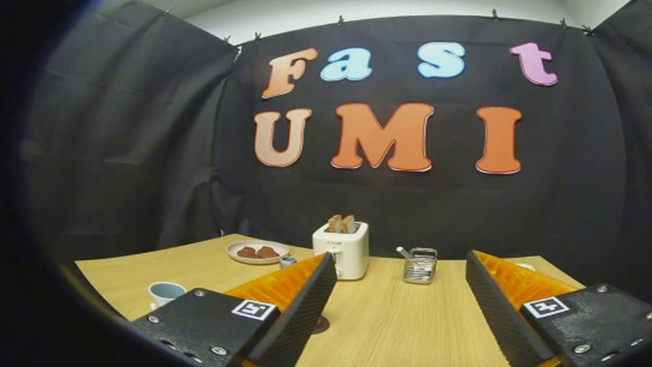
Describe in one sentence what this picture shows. A two-fingered gripper reaches over a wooden table with a white toaster, a plate of food and a cup, in front of a black curtain with colourful letters reading "Fast UMI".
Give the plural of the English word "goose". Geese
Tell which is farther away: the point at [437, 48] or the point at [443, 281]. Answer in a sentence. Seen from the camera, of the point at [437, 48] and the point at [443, 281] the further one is the point at [437, 48].
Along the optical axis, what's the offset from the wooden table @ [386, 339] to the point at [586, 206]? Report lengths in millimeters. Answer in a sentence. Depth-wise, the point at [586, 206] exceeds the wooden table @ [386, 339] by 193 millimetres.
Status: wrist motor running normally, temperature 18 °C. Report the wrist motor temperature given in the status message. 18 °C
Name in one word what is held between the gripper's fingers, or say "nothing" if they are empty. Nothing
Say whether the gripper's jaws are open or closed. The jaws are open.
